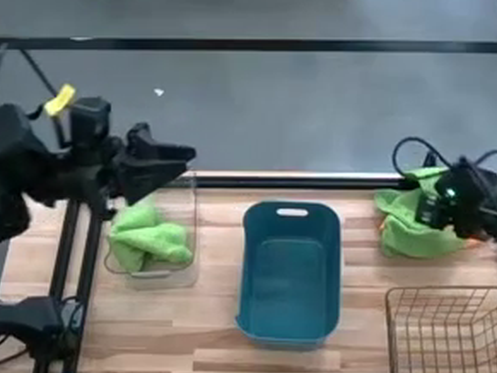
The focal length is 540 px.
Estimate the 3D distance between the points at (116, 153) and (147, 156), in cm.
3.6
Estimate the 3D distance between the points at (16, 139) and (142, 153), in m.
0.144
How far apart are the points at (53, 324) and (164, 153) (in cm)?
42.2
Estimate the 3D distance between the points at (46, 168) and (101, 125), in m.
0.085
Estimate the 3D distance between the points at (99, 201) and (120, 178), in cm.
4.0
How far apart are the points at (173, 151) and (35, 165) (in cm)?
15.4
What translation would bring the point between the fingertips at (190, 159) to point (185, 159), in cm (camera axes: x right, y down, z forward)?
-1.0, -0.4, 2.1
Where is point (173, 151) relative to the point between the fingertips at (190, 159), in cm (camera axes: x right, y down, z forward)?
-2.4, -1.4, 1.8
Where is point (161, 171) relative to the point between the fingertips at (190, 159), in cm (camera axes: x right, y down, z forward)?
-2.9, 1.8, -2.2
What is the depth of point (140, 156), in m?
0.672
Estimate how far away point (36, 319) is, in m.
0.889
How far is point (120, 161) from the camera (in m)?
0.595
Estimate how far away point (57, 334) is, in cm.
92.5
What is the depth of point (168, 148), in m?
0.654
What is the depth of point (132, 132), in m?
0.682
